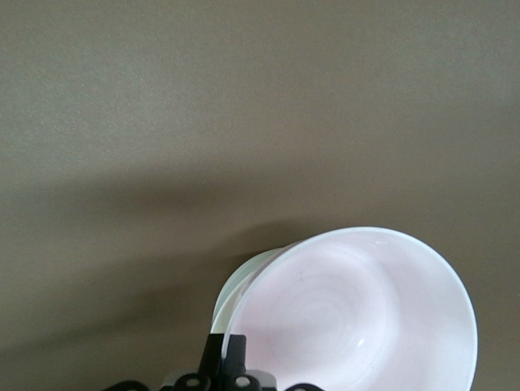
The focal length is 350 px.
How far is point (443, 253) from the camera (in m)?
0.272
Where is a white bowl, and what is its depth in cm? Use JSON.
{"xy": [358, 313], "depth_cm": 20.5}
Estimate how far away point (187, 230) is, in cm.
21.8
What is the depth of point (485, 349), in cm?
29.9
